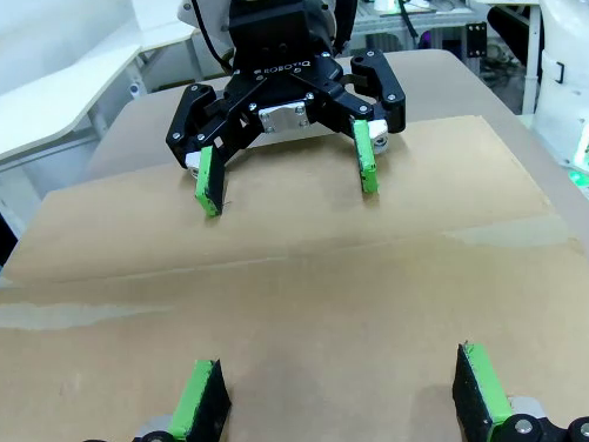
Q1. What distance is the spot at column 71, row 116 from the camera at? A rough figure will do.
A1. 770 mm

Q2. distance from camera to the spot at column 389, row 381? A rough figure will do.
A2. 142 mm

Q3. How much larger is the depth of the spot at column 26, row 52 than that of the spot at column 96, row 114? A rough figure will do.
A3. 605 mm

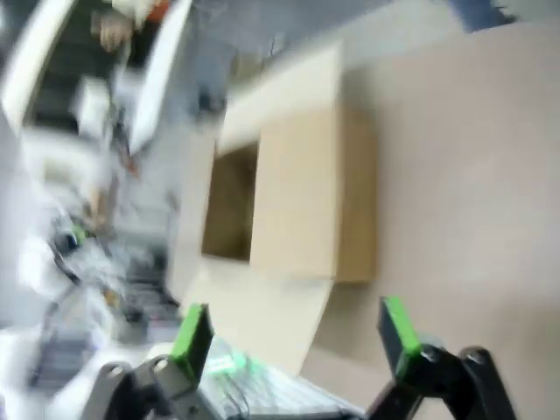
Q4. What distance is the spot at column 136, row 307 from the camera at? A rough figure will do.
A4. 2038 mm

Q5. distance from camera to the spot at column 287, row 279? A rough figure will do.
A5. 440 mm

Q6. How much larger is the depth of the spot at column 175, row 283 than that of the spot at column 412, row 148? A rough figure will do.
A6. 564 mm

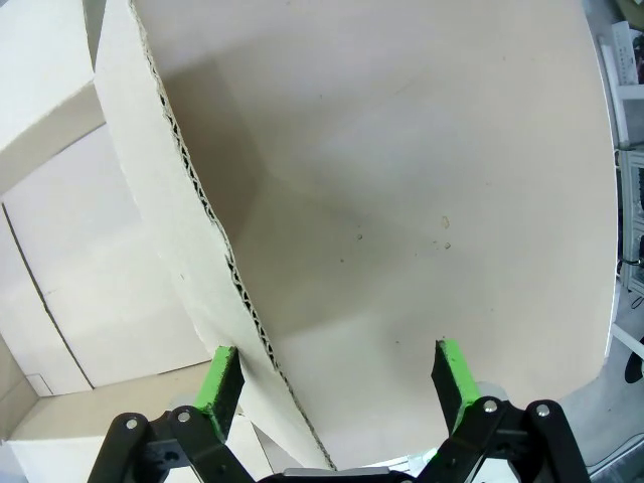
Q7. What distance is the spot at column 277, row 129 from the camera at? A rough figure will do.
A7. 281 mm

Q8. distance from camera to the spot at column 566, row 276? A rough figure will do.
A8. 326 mm

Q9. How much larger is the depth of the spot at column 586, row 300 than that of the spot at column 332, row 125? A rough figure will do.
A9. 54 mm

